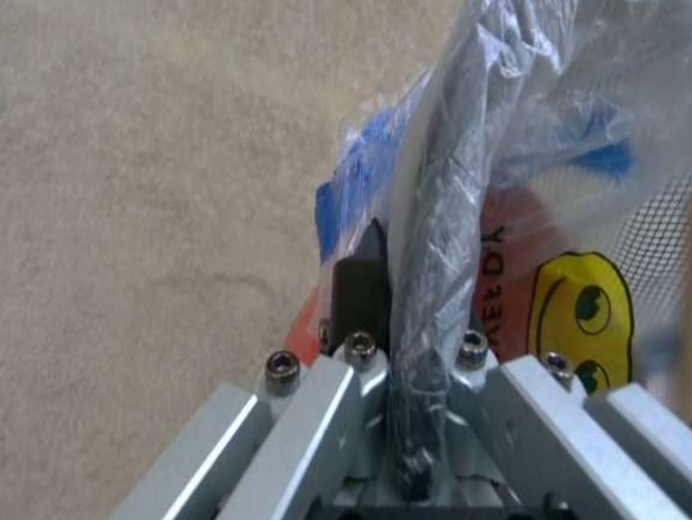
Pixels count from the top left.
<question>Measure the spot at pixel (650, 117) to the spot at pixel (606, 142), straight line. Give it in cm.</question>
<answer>1.5 cm.</answer>
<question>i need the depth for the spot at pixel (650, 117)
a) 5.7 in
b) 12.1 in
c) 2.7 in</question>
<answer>a) 5.7 in</answer>
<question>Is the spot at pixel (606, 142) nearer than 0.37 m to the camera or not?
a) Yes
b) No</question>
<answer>a) Yes</answer>
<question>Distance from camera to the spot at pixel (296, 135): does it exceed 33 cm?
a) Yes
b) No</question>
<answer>a) Yes</answer>
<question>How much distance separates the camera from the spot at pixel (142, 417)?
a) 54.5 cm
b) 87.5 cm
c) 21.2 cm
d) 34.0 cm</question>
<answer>d) 34.0 cm</answer>
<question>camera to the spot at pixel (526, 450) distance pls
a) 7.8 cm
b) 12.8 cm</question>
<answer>a) 7.8 cm</answer>
